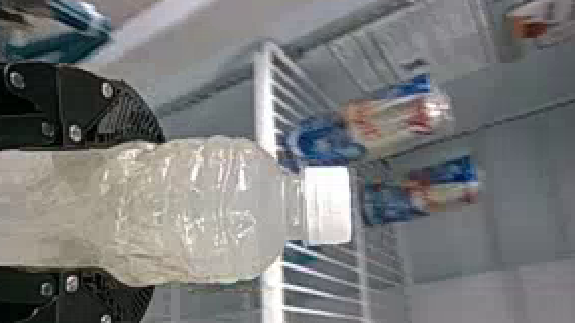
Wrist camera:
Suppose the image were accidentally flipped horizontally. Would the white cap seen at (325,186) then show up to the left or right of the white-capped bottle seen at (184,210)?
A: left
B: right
A
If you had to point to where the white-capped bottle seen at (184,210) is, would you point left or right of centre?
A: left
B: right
A
